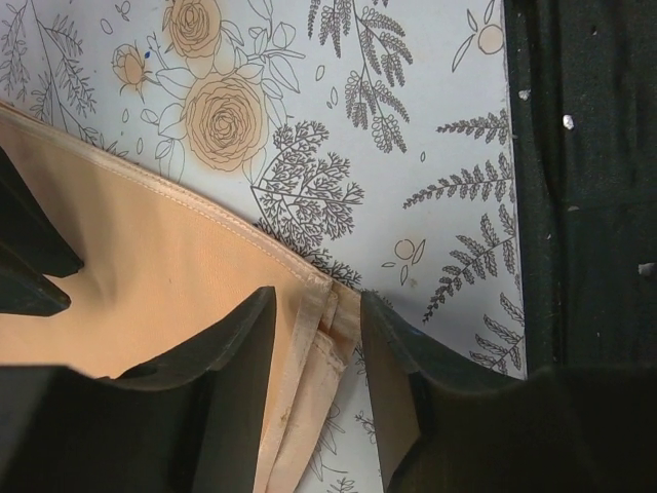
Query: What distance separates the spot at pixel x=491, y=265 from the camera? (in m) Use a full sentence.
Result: Seen from the camera, the spot at pixel x=491, y=265 lies at a depth of 0.137m.
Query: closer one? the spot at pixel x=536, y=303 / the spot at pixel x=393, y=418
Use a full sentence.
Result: Comparing the spot at pixel x=536, y=303 with the spot at pixel x=393, y=418, the nearer to the camera is the spot at pixel x=393, y=418.
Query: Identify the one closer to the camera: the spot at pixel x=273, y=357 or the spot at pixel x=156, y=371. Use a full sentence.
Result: Of the spot at pixel x=273, y=357 and the spot at pixel x=156, y=371, nearest the camera position is the spot at pixel x=156, y=371.
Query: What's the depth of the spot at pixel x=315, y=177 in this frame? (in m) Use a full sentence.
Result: The distance from the camera to the spot at pixel x=315, y=177 is 0.155m.
